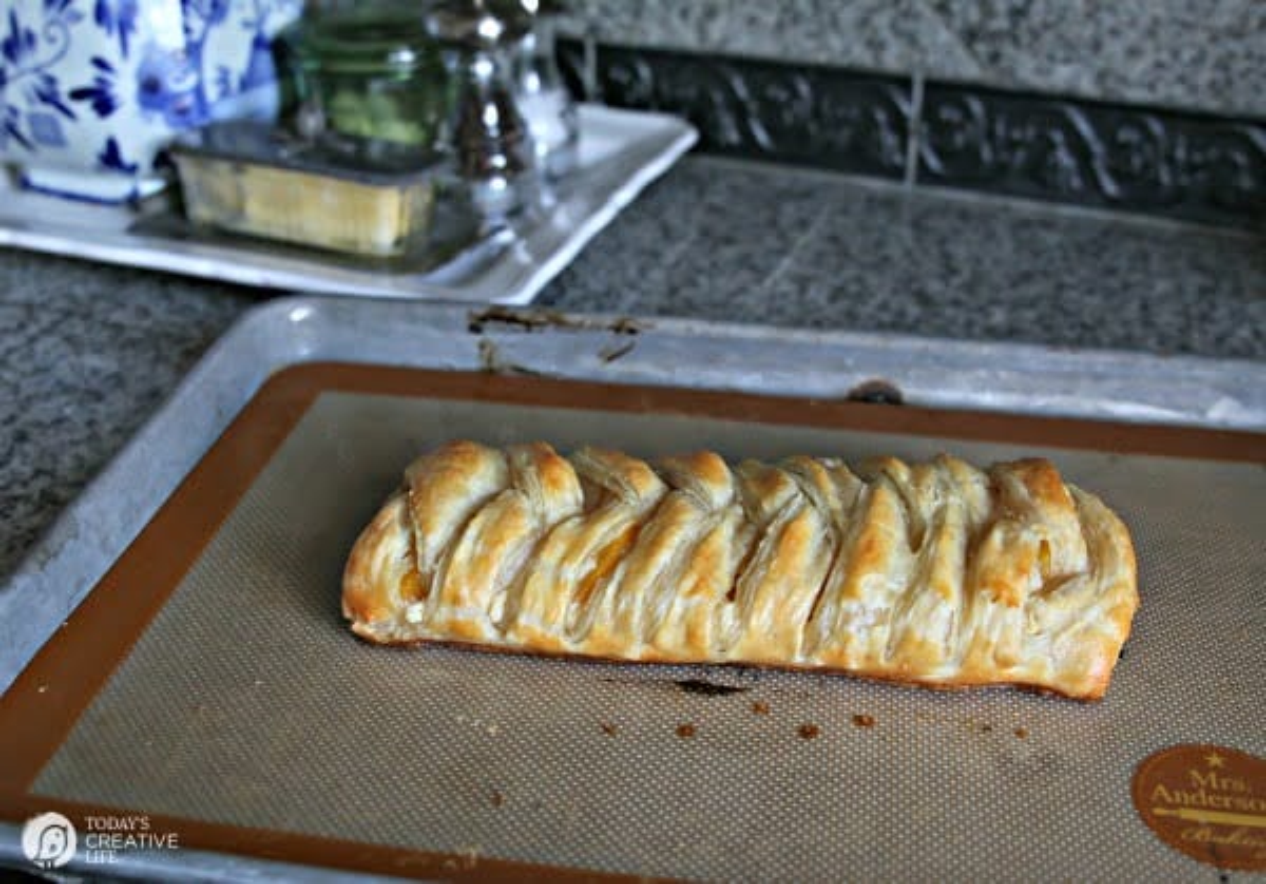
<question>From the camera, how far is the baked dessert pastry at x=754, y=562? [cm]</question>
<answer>70.6 cm.</answer>
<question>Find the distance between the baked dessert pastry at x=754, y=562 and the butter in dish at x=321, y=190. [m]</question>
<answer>0.308 m.</answer>
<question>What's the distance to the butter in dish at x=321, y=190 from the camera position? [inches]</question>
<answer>35.6 in.</answer>
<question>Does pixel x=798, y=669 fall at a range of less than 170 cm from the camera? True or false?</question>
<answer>True.</answer>
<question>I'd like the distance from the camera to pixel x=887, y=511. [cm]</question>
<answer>71.4 cm.</answer>
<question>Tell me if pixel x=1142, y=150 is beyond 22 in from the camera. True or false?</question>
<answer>True.</answer>
